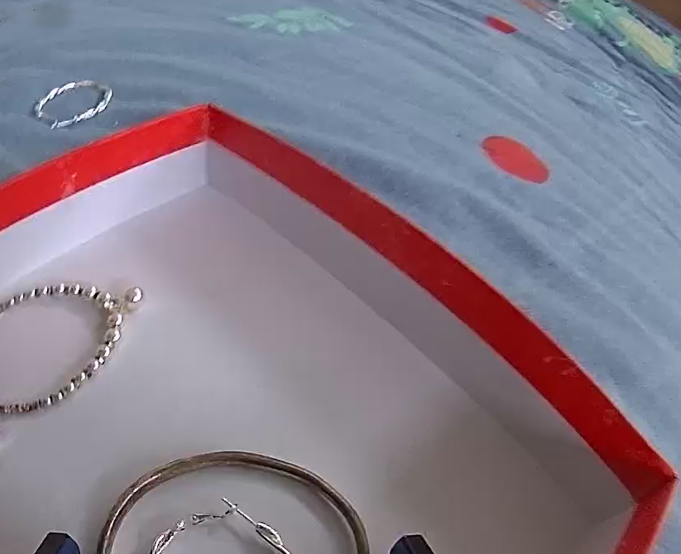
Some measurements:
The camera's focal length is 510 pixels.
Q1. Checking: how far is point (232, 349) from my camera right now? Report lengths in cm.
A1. 15.0

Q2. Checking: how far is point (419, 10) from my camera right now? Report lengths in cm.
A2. 49.0

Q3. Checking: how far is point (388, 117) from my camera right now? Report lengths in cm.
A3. 27.8

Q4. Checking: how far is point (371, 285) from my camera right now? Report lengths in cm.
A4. 16.8

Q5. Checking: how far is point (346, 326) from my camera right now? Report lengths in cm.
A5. 16.5

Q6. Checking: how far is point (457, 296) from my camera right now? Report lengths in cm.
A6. 14.8

